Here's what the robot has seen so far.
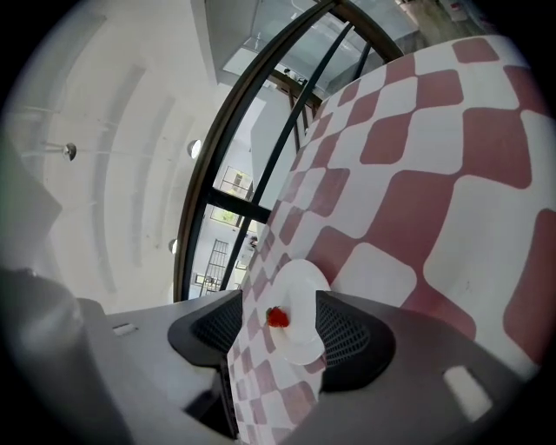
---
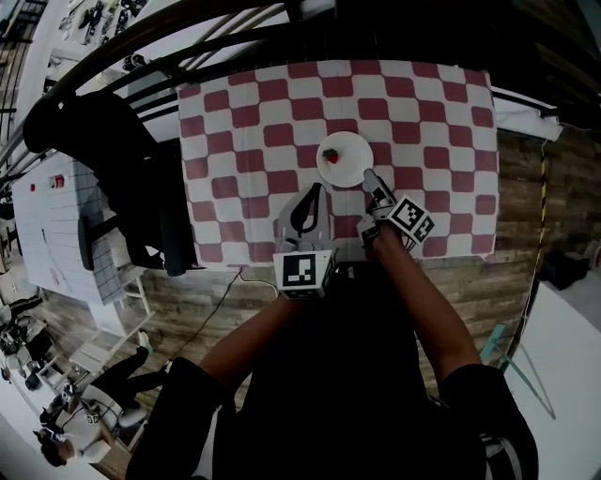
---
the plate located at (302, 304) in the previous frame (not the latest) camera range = 6.7 inches
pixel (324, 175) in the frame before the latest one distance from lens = 8.8 inches
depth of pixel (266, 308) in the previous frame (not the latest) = 10.1 inches
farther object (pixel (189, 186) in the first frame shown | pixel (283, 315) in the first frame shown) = pixel (189, 186) in the first frame shown
